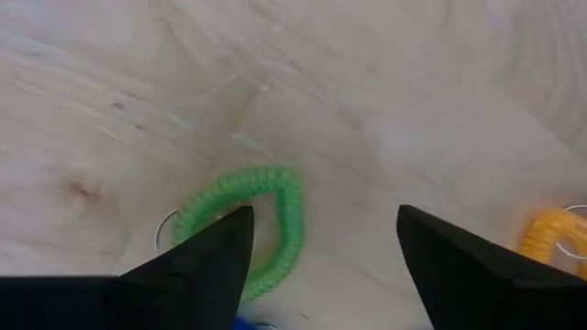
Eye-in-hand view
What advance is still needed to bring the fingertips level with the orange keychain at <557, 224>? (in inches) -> 0.8 in more.
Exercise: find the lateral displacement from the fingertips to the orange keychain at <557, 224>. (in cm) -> Close to 10.9 cm to the right.
